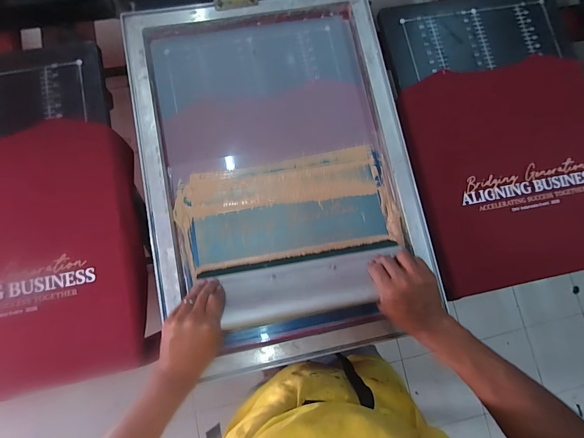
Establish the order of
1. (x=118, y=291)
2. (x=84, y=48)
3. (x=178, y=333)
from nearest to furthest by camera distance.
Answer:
(x=178, y=333) → (x=118, y=291) → (x=84, y=48)

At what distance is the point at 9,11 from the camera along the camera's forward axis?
1.930ft

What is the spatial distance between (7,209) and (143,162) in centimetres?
25.6

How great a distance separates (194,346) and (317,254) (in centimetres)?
24.1

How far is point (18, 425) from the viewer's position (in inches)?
45.10

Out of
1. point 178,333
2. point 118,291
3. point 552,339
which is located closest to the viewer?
point 178,333

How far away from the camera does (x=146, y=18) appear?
56.4 centimetres

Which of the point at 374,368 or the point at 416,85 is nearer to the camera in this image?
the point at 374,368

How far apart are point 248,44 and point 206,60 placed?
0.285 ft

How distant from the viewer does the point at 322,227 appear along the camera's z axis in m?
0.543

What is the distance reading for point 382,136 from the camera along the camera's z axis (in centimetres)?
55.4

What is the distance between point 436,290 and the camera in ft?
1.360

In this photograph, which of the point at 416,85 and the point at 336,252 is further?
the point at 416,85

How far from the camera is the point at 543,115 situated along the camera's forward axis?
54.3 centimetres

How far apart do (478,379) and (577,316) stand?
1.391 m

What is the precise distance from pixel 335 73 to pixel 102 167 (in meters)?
0.464

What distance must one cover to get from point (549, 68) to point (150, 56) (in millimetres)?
763

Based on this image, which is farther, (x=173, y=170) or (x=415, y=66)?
(x=415, y=66)

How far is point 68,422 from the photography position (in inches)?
47.21

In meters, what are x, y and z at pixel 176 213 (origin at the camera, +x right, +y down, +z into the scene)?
(-0.203, -0.008, 0.536)

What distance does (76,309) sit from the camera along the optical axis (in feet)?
1.631

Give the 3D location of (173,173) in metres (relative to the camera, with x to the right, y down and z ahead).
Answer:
(-0.212, -0.082, 0.546)

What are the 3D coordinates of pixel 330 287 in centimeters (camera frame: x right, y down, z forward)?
(5.9, 10.4, 45.1)
